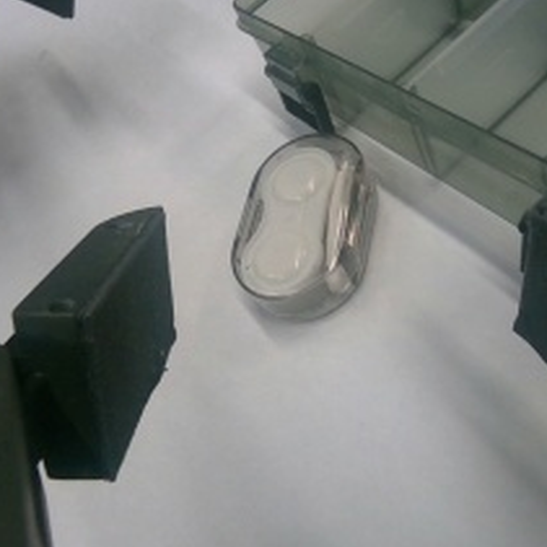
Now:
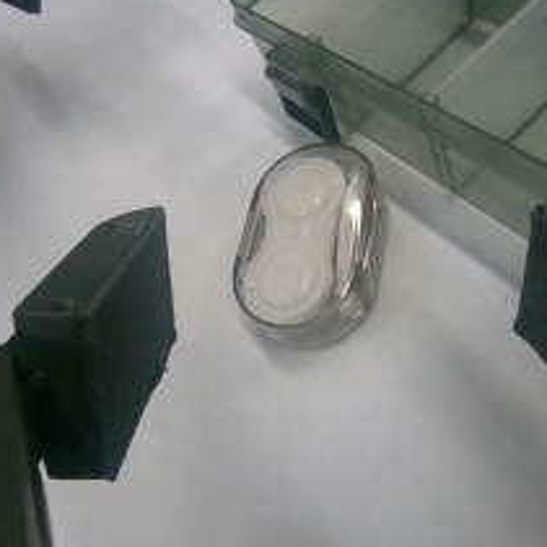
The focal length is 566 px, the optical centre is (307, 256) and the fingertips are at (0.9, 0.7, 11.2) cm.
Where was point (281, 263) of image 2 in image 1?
[276, 242]
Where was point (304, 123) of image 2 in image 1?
[301, 117]
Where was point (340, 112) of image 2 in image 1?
[335, 107]
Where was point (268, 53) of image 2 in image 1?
[267, 52]
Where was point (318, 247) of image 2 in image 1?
[310, 228]
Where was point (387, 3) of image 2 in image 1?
[376, 5]
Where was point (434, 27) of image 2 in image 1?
[422, 26]
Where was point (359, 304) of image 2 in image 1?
[346, 278]
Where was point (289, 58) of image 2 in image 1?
[285, 56]
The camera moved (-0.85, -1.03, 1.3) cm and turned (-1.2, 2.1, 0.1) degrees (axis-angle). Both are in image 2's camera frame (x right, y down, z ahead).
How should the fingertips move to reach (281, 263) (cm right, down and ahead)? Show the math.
Same point in image 1: (276, 242)
Lens distortion: small
Corrected for the turn = (276, 242) rotated by (1.2, -2.1, -0.1) degrees = (255, 230)
Disparity in y = 230 - 263 = -33 px
Pixels from centre = 230 - 256 = -26 px
Depth = (focal length · move down - pixels from centre · move ahead) / disparity = (566 · (-1.03) - (-26) · 1.3) / (-33) = (-582.98 - (-33.8)) / (-33) = -549.18 / (-33) = 16.6 cm
Right of the camera = (x - centre x) · depth / focal length = (281 - 307) · 16.6 / 566 = -0.8 cm
Down from the camera = (y - centre y) · depth / focal length = (263 - 256) · 16.6 / 566 = 0.2 cm
From the fingertips = (right, down, depth) - fingertips = (-0.8, 0.2, 16.6) - (0.9, 0.7, 11.2) = (-1.7, -0.5, 5.4) cm
Between the fingers? no
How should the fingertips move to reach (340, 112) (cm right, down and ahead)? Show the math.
Same point in image 1: (335, 107)
Lens distortion: small
Corrected for the turn = (335, 107) rotated by (1.2, -2.1, -0.1) degrees = (314, 94)
Disparity in x = 314 - 340 = -26 px
Pixels from centre = 314 - 307 = 7 px
Depth = (focal length · move right - pixels from centre · move ahead) / disparity = (566 · (-0.85) - 7 · 1.3) / (-26) = (-481.1 - 9.1) / (-26) = -490.2 / (-26) = 18.9 cm
Right of the camera = (x - centre x) · depth / focal length = (340 - 307) · 18.9 / 566 = 1.1 cm
Down from the camera = (y - centre y) · depth / focal length = (112 - 256) · 18.9 / 566 = -4.8 cm
From the fingertips = (right, down, depth) - fingertips = (1.1, -4.8, 18.9) - (0.9, 0.7, 11.2) = (0.2, -5.5, 7.7) cm
Between the fingers? no
